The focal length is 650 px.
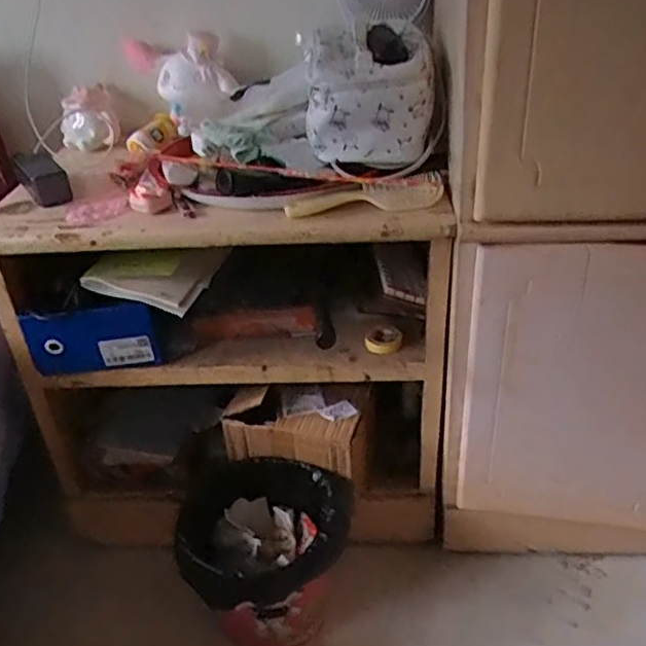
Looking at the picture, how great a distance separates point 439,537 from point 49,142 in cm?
105.8

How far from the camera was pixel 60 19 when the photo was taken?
1158 mm

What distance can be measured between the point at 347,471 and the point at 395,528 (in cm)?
21.9

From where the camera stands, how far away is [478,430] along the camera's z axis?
109.0 centimetres

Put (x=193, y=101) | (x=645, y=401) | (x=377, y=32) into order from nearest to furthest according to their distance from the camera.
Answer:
(x=377, y=32)
(x=645, y=401)
(x=193, y=101)

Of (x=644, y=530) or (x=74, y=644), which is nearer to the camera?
(x=74, y=644)

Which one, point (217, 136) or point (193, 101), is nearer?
point (217, 136)

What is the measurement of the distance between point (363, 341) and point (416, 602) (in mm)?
475

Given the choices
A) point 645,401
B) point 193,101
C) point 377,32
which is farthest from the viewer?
point 193,101

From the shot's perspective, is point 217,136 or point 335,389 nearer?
point 217,136

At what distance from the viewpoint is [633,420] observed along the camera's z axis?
3.386 ft

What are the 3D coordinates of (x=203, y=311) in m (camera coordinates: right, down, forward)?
(-0.198, -0.020, 1.078)

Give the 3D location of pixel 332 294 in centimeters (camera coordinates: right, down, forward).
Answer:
(1.7, -4.9, 112.0)

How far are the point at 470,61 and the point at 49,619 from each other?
1.005 metres

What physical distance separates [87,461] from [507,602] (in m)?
0.788

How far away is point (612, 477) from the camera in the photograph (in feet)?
3.559

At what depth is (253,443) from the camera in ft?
3.620

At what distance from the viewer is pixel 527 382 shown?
1027mm

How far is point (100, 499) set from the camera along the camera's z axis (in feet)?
3.842

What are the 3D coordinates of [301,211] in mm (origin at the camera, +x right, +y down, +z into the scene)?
(-30, -157, 914)

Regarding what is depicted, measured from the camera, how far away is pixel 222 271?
1055mm

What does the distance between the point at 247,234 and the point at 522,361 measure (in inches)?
18.28

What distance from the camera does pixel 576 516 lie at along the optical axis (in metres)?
1.126
